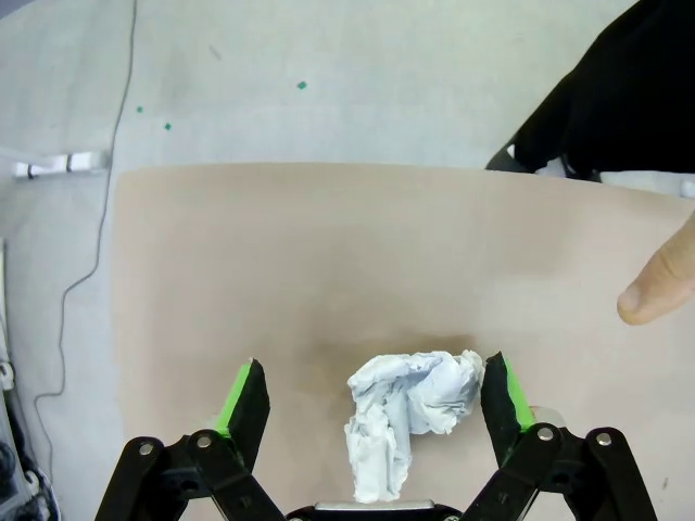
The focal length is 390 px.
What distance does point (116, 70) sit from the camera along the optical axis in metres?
1.08

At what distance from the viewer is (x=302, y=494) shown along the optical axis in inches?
6.62

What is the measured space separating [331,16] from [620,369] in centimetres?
120.0

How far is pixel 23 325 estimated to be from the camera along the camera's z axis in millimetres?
1139

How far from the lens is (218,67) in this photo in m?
1.05

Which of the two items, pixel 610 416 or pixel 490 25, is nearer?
pixel 610 416

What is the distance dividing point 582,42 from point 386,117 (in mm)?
724

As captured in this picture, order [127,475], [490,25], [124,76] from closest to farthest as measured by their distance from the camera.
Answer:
[127,475]
[490,25]
[124,76]

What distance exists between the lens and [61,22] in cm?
108.9

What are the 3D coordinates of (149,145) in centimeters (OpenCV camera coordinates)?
(-62.7, -37.5, 106.9)

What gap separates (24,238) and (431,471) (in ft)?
5.31

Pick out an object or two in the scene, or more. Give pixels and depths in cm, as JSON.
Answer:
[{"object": "crumpled white paper wad", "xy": [412, 413], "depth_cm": 14.8}]

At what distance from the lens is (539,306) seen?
0.520 feet

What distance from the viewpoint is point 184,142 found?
105.9cm

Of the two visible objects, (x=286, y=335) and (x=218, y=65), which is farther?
(x=218, y=65)

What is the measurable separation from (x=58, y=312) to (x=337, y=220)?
1424 mm

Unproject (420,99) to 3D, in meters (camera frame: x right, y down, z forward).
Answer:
(0.190, -0.464, 1.011)

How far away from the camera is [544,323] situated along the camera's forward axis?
0.521ft
